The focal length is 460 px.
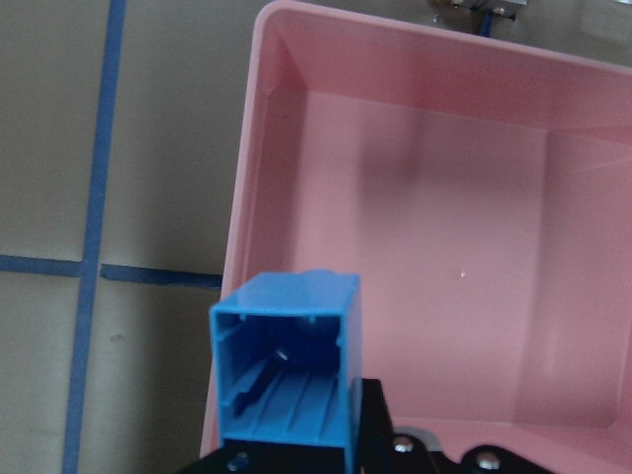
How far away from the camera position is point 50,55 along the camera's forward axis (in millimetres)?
291

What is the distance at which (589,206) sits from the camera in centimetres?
34.6

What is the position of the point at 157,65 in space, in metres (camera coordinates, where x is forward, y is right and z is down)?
(0.300, -0.105, -0.114)

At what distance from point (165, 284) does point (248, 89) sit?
156 millimetres

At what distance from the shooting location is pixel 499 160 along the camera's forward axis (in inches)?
13.16

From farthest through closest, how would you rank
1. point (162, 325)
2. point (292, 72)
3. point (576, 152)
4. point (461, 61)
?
point (576, 152) > point (162, 325) > point (292, 72) > point (461, 61)

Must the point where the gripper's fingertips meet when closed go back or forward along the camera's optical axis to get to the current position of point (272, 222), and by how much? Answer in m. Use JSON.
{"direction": "forward", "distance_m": 0.151}

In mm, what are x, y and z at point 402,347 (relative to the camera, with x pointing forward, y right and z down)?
(330, 60, 78)

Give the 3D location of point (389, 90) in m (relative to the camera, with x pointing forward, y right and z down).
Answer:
(0.296, 0.046, -0.096)

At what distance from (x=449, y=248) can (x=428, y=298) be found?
0.130 feet

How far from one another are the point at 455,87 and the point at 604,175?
6.12 inches

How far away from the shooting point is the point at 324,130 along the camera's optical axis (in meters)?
0.314

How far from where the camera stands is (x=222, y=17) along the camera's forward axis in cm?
30.4

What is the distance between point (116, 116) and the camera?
0.297 metres

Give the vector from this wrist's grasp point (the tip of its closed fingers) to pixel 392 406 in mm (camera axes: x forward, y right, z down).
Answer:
(172, 41, 64)

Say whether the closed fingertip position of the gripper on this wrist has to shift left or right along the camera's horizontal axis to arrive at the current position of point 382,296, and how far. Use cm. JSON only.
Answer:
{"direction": "right", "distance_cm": 3.3}

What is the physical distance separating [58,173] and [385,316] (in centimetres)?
23.8

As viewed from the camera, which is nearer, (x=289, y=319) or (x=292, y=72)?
(x=289, y=319)

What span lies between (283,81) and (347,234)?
0.110 m

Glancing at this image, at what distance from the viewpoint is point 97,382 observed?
30.3cm

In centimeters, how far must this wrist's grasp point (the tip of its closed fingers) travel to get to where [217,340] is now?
6.8

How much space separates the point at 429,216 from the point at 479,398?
5.57 inches

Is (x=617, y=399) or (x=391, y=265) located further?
(x=617, y=399)

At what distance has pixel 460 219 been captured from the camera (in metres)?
0.332

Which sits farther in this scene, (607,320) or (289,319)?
(607,320)

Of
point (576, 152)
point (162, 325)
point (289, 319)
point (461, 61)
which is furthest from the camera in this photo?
point (576, 152)

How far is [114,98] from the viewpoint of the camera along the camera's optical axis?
0.973 feet
